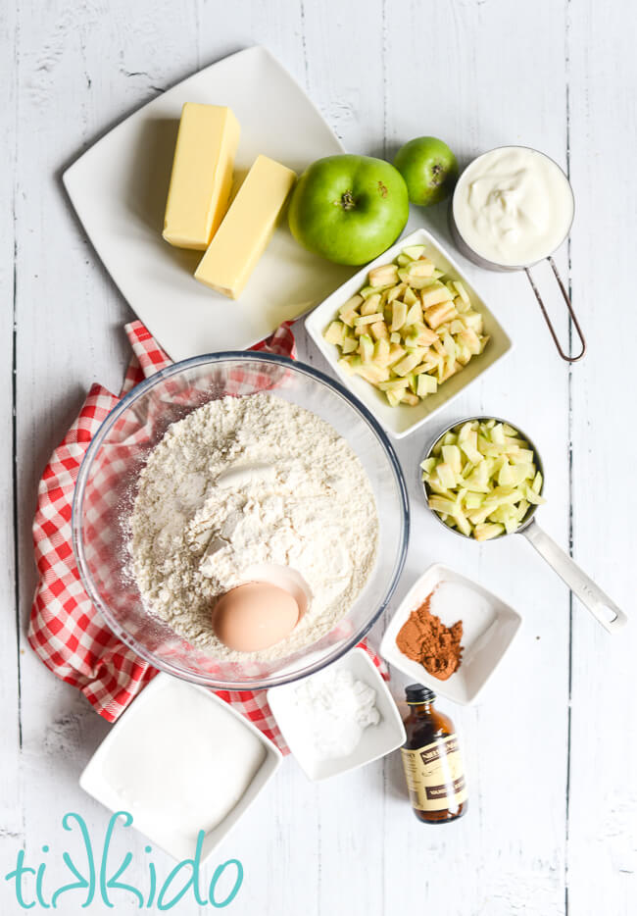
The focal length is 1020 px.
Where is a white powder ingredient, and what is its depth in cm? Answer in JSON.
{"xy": [252, 517], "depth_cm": 65.0}
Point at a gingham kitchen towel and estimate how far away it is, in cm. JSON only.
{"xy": [61, 578], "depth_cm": 74.2}
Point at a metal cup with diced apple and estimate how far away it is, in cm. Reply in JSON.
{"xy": [501, 497], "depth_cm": 72.5}
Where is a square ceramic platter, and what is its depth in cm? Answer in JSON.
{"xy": [142, 191], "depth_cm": 75.2}
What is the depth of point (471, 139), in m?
0.770
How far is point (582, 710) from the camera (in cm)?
78.3
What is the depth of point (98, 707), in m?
0.741
